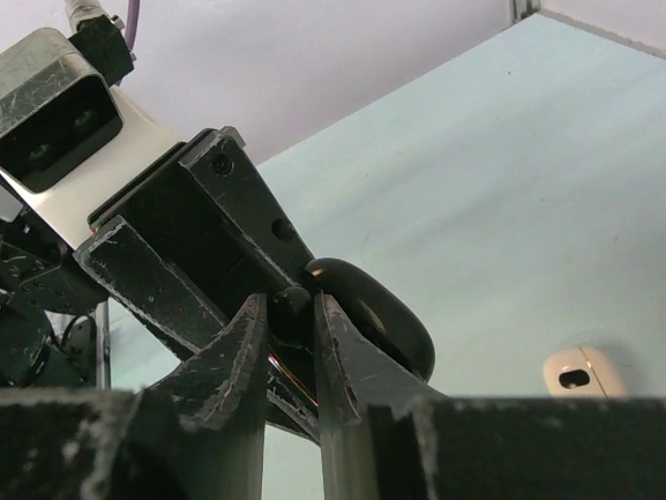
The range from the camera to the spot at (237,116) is 72.9 cm.
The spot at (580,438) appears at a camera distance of 3.4 cm.
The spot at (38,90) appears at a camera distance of 13.7 cm.
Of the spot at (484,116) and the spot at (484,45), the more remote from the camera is the spot at (484,45).
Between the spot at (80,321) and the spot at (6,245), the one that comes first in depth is the spot at (6,245).
